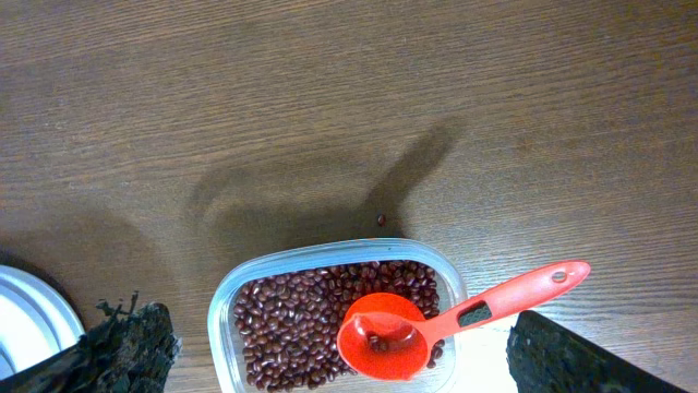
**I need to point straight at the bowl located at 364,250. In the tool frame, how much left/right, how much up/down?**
Right 11 mm; down 47 mm.

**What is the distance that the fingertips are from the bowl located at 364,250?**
~117 mm.

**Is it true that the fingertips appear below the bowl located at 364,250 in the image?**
Yes.

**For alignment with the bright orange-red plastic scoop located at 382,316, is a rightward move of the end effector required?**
Yes.

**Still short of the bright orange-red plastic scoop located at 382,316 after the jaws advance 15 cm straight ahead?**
No.

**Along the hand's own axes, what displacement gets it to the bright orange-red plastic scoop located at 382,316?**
Right 24 mm; down 102 mm; forward 112 mm.

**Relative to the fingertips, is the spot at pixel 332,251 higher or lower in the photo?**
Higher.

